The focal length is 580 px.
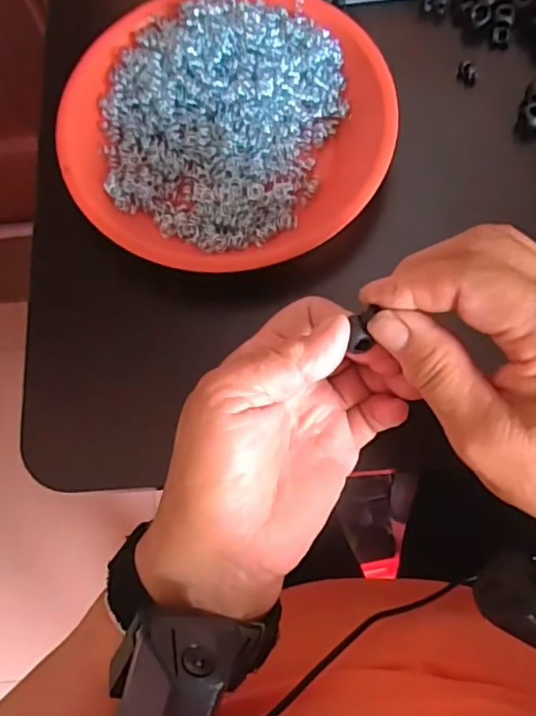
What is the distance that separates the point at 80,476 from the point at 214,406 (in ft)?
0.532

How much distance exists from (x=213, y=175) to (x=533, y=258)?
21.1cm

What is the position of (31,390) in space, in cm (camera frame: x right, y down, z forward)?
(-13.5, 1.9, 34.4)

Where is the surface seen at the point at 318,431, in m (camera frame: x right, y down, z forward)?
(0.023, 0.033, 0.260)

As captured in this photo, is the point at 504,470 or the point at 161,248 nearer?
the point at 504,470

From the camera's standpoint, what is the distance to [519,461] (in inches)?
7.76

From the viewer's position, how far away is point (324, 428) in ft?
0.857

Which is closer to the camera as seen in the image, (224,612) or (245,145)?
(224,612)

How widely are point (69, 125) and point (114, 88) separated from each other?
3.7cm

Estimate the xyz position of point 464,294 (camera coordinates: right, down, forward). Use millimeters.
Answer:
(67, -21, 196)

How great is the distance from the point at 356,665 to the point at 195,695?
5.75 inches

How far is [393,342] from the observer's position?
218 mm

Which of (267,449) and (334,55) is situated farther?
(334,55)

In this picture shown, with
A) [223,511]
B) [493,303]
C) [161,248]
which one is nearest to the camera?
[493,303]

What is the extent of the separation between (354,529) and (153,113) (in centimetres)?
75.1

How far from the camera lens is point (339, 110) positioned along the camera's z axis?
369mm

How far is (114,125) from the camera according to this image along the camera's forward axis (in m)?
0.373

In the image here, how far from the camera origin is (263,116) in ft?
1.184

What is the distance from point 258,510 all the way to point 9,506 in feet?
4.129

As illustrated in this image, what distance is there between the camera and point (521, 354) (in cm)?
18.9

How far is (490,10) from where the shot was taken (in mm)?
382

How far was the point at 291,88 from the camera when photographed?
0.363m

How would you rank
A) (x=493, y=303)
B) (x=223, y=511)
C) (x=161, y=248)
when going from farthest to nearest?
(x=161, y=248) > (x=223, y=511) > (x=493, y=303)
